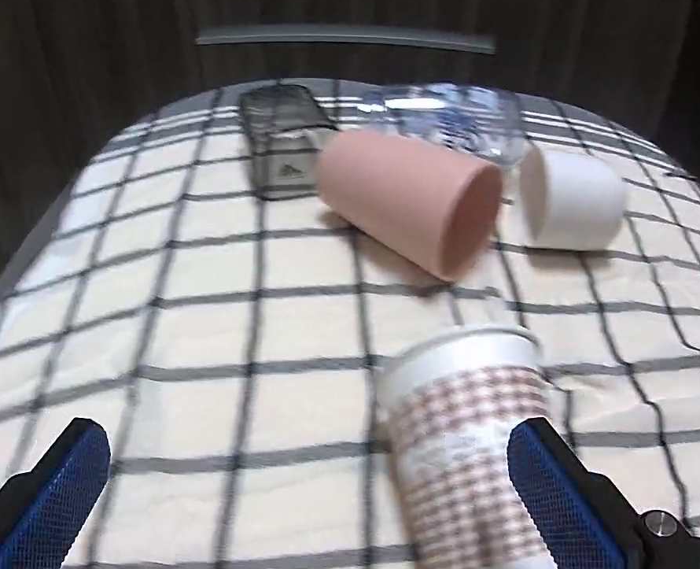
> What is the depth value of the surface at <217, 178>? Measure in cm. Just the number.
36
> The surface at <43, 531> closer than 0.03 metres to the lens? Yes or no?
no
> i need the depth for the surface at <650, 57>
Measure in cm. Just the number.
78
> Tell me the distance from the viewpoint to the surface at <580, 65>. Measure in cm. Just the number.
83
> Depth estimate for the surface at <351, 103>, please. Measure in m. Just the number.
0.46
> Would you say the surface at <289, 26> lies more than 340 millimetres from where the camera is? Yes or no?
yes
